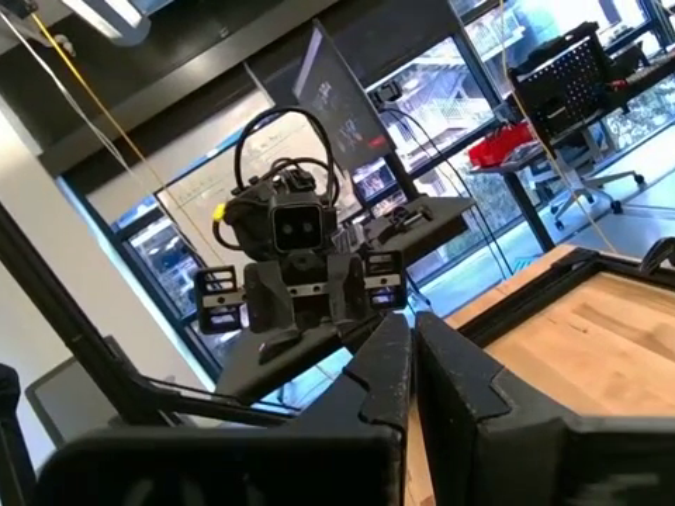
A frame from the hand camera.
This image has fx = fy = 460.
Camera-wise, the spot at pixel (x=516, y=186) or the spot at pixel (x=580, y=248), which is closer? Use a full sentence.
=> Comparing the spot at pixel (x=516, y=186) with the spot at pixel (x=580, y=248), the nearer to the camera is the spot at pixel (x=580, y=248).
Depth of the spot at pixel (x=9, y=153) minus depth of the spot at pixel (x=518, y=186)? Use a full sentence.
=> The spot at pixel (x=9, y=153) sits deeper in the scene than the spot at pixel (x=518, y=186), by 0.53 meters.
What depth would a depth sensor at the camera report for the spot at pixel (x=263, y=54)? Use a full sentence.
=> The z-distance from the camera to the spot at pixel (x=263, y=54) is 3.35 meters.
How much distance separates the camera from the spot at pixel (x=653, y=139)? Use a full sentence.
=> The range from the camera to the spot at pixel (x=653, y=139) is 3.33 meters.
How far away does the spot at pixel (x=539, y=197) sit from the point where this was shot? Use a full sentence.
=> From the viewpoint of this photo, the spot at pixel (x=539, y=197) is 3.37 meters away.
